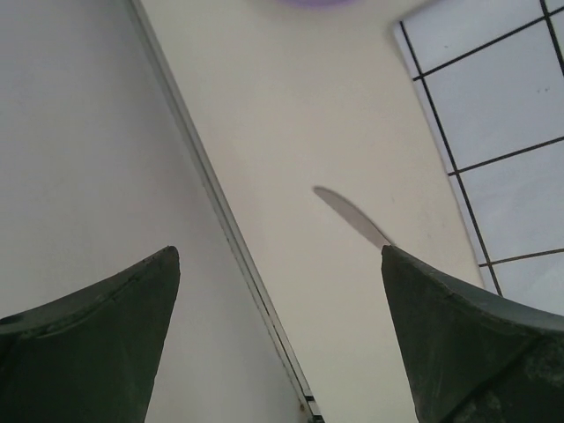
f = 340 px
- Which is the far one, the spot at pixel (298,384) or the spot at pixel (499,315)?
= spot at pixel (298,384)
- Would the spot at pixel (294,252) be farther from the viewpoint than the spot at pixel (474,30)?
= Yes.
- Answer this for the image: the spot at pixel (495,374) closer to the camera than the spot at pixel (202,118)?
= Yes.
